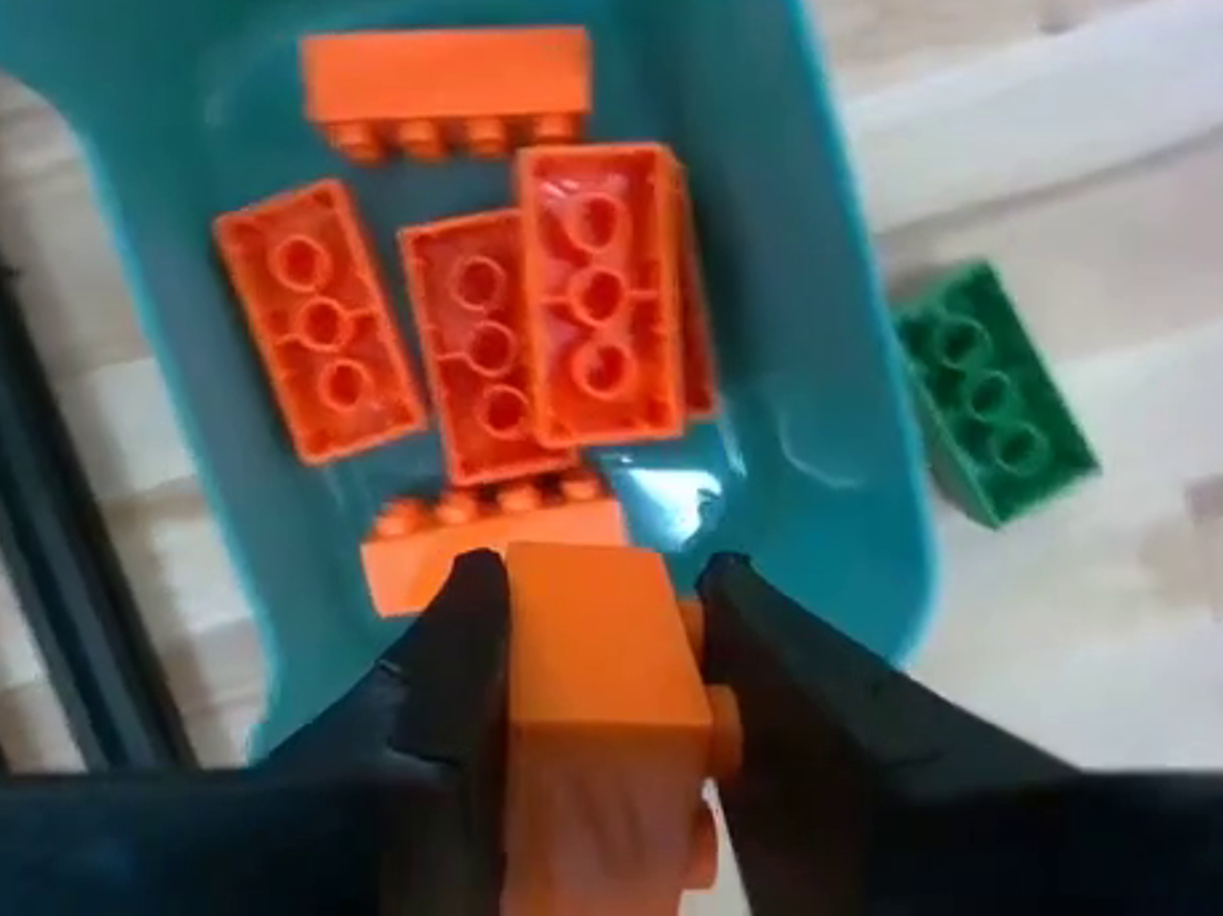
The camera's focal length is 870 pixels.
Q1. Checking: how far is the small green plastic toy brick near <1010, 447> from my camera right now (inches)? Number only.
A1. 8.8

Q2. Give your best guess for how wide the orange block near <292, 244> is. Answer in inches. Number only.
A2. 1.3

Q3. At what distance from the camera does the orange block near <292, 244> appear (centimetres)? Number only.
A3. 21.2

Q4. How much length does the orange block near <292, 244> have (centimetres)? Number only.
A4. 6.5

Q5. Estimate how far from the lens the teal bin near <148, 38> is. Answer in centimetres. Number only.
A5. 19.6

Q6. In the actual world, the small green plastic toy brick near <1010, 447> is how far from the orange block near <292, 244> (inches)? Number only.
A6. 7.5

